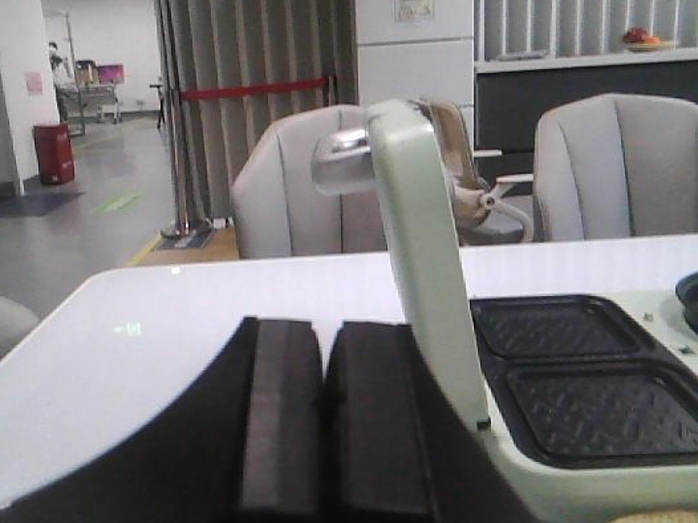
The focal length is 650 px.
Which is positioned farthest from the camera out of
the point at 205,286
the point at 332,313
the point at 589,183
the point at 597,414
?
the point at 589,183

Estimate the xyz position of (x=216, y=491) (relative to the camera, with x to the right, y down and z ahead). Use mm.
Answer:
(-14, 25, 71)

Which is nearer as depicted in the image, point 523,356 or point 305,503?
point 305,503

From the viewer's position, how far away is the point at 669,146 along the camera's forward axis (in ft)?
4.549

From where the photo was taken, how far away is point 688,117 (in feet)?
4.529

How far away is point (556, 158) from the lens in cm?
133.6

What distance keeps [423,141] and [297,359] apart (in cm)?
23.8

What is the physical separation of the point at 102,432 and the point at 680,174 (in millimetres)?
1269

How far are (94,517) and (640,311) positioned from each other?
1.845 ft

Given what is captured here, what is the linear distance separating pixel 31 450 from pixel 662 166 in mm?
1308

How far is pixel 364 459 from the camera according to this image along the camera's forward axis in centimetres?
8.0

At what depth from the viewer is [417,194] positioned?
323 millimetres

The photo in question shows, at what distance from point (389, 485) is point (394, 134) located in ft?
0.891

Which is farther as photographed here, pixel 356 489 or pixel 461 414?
pixel 461 414

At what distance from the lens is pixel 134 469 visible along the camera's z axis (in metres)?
0.073

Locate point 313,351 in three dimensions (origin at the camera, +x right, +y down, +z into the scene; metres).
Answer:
(-0.006, 0.015, 0.107)

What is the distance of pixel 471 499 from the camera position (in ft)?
0.246

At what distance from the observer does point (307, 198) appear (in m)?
1.497

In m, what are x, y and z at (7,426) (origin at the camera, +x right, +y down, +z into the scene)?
(-0.286, 0.137, 0.549)

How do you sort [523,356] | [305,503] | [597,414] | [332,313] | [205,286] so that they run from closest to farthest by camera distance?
[305,503]
[597,414]
[523,356]
[332,313]
[205,286]

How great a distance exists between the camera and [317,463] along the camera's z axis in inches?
3.22

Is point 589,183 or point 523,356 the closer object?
point 523,356

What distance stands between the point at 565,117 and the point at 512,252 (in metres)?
0.586
